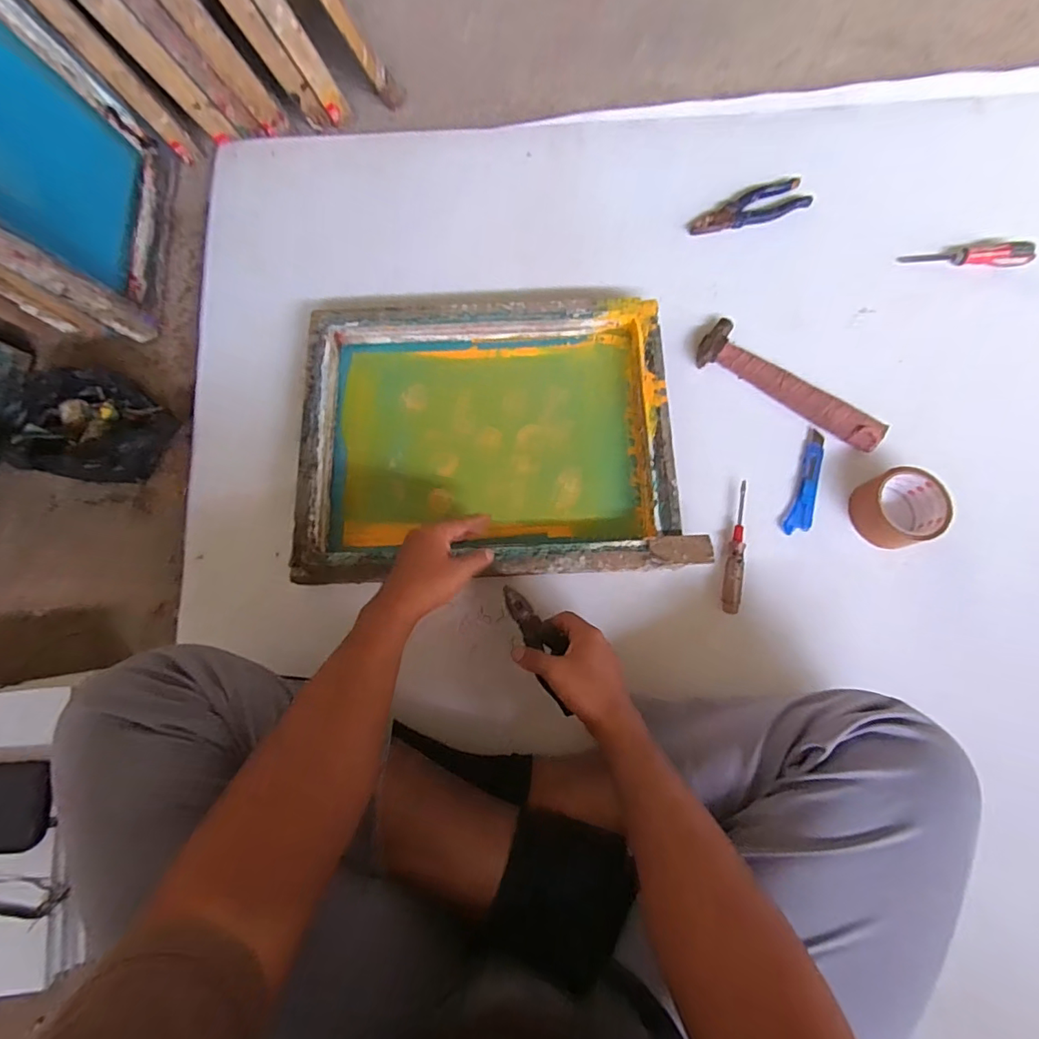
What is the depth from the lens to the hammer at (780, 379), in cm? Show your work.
Edge pixels: (701, 336), (886, 433)
Real size parallel to the image plane ≈ 28.6 cm
Size in the image = √((886 − 701)² + (433 − 336)²) = 209 px
Focal length ≈ 500 px
Distance from the camera = focal length × real size ÷ size in the image = 500 × 28.6 ÷ 209 = 68.4 cm
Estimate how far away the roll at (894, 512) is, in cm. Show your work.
Edge pixels: (847, 508), (953, 508)
Real size parallel to the image plane ≈ 13.3 cm
Size in the image = 953 − 847 = 106 px
Distance from the camera = focal length × real size ÷ size in the image = 500 × 13.3 ÷ 106 = 62.7 cm
